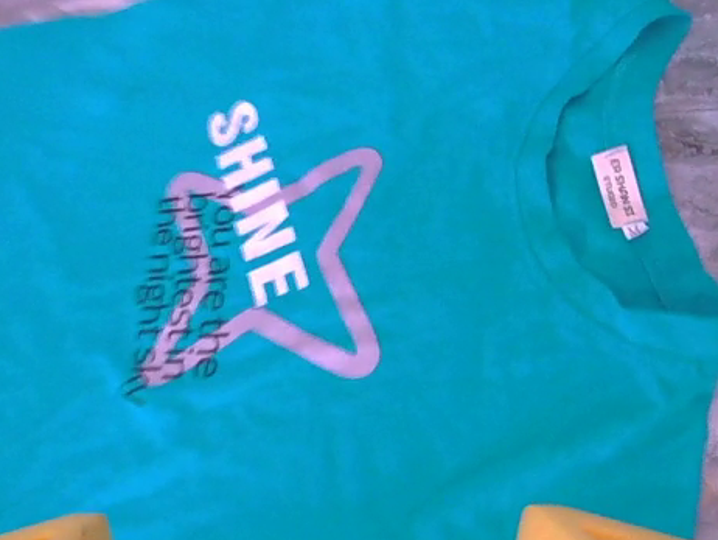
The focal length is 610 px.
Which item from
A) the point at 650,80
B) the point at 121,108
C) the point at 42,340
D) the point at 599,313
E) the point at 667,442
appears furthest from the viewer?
the point at 121,108

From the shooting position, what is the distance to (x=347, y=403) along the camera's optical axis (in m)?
0.289

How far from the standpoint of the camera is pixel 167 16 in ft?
1.401

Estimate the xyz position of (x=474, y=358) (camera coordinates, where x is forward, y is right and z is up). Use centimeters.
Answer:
(28.3, 5.3, -4.1)

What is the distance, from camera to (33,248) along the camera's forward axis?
38.0 cm

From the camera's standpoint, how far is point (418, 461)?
27.0 cm

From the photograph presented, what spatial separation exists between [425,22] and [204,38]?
0.486ft

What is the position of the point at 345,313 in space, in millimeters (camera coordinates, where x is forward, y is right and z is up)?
(308, -7, -22)

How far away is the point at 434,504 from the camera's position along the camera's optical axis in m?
0.261

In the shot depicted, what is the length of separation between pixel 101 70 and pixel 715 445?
425 millimetres

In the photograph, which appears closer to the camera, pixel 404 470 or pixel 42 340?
pixel 404 470

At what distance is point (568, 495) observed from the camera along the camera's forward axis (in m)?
0.249

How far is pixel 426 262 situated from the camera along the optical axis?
307mm

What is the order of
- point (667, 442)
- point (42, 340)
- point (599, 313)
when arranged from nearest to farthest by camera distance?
point (667, 442) < point (599, 313) < point (42, 340)

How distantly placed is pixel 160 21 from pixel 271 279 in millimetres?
226

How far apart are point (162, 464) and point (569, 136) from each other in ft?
0.863

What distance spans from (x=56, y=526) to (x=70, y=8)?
0.490m

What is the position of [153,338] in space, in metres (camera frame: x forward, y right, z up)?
(0.332, -0.116, -0.038)

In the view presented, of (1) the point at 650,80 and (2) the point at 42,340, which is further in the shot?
(2) the point at 42,340

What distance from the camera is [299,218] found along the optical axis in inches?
13.22

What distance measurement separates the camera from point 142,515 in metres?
0.289

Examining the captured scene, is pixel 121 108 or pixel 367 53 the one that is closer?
pixel 367 53

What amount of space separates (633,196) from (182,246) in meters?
0.237
